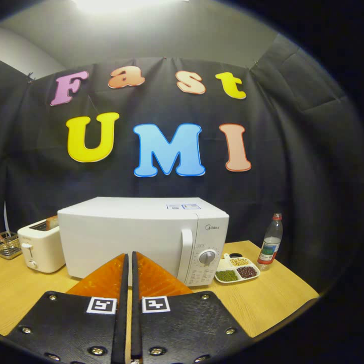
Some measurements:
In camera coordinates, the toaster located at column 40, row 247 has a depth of 277 millimetres.
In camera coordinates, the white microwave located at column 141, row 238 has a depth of 317 millimetres.
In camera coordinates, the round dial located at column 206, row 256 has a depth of 334 millimetres.
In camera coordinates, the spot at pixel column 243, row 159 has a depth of 859 millimetres.
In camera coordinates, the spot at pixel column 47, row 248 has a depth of 293 millimetres.
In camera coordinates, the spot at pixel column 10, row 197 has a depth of 575 millimetres.
